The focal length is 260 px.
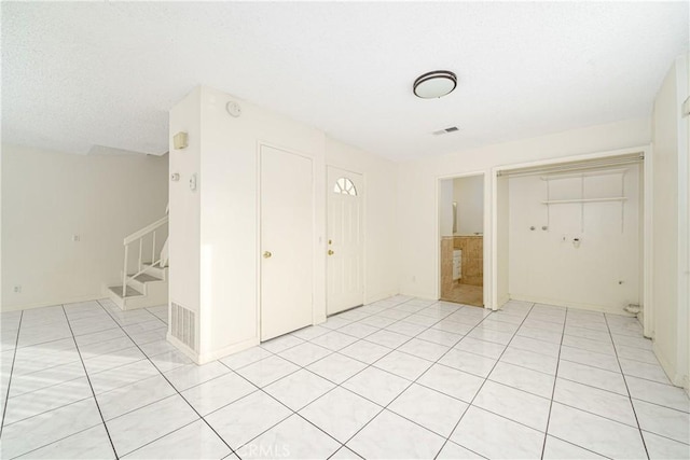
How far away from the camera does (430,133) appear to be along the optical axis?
3.80 metres

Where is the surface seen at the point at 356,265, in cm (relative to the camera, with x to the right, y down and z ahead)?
(19, 60, 450)

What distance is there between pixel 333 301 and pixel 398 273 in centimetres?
184

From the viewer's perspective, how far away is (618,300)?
3.94 metres

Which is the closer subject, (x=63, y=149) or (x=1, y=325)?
(x=1, y=325)

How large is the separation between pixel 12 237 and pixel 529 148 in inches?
328

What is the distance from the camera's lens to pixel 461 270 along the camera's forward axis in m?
6.40

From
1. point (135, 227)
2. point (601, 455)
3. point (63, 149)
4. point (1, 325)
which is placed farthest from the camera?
point (135, 227)

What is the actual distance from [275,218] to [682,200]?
12.0 ft

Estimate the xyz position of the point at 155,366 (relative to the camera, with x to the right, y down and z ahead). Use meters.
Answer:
(-1.76, 1.28, 2.46)

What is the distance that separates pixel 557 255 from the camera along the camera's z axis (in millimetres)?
4449

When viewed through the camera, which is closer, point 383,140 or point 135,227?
point 383,140

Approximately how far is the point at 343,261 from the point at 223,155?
7.72 feet

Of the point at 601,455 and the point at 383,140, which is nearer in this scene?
the point at 601,455

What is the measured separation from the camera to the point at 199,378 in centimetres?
227

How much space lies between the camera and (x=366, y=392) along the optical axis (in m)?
2.06

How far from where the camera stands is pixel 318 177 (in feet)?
12.1

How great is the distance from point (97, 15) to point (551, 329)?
529 centimetres

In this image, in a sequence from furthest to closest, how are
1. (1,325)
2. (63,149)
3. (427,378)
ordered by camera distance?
1. (63,149)
2. (1,325)
3. (427,378)

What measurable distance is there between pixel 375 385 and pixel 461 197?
6201 millimetres

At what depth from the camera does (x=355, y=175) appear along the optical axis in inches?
176

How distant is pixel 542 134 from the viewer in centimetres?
383

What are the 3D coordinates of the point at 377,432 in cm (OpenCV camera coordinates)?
(20, 126, 164)
